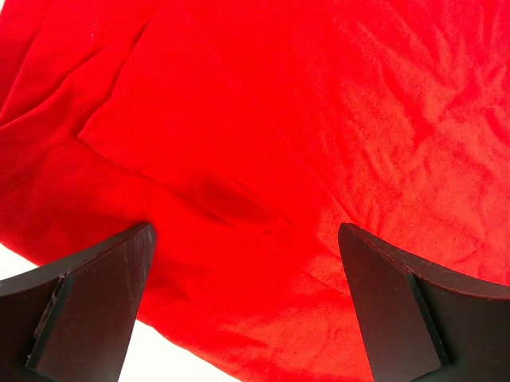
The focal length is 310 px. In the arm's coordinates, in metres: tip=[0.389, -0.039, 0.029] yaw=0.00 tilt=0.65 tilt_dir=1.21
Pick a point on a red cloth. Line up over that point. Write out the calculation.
Red cloth: at (247, 125)
Going straight down, the gripper lands at: (239, 220)
Gap right in the picture ≈ 0.005 m
Gap up in the picture ≈ 0.048 m
Picture right, in the arm's axes = (cos(yaw), sin(yaw)) = (cos(0.00), sin(0.00)) = (1.000, 0.000)
Picture up, in the arm's axes = (-sin(yaw), cos(yaw)) = (0.000, 1.000)
Move = gap right × picture right + gap up × picture up = 0.005 × (1.000, 0.000) + 0.048 × (0.000, 1.000) = (0.005, 0.048) m
Goal = tip + move = (0.389, -0.039) + (0.005, 0.048) = (0.394, 0.009) m
Length of the move = √(0.005² + 0.048²) = 0.048 m
Lined up before the move (within 0.02 m)? 0.048 ≥ 0.02, so no
